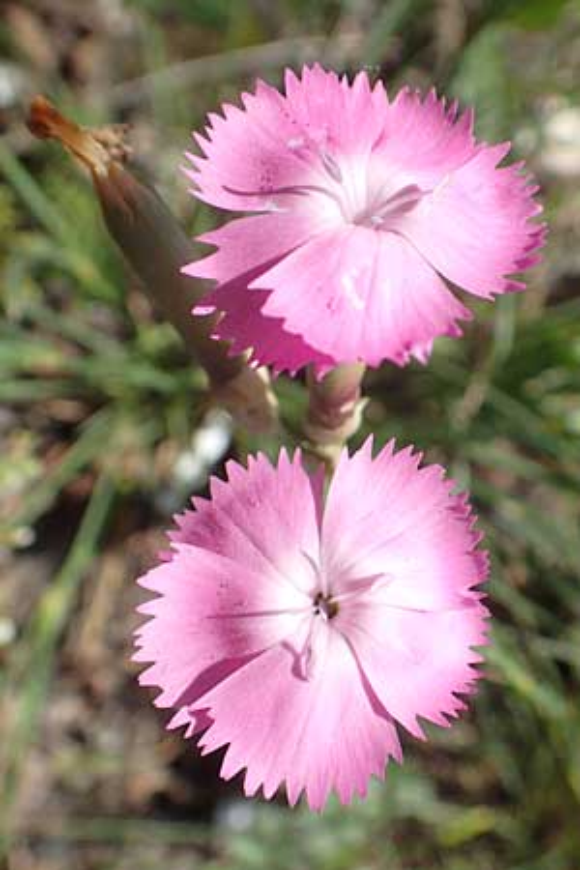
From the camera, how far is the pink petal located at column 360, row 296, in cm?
roughly 10.3 cm
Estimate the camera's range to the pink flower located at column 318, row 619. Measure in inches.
roughly 4.3 in
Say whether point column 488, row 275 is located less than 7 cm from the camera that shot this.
no
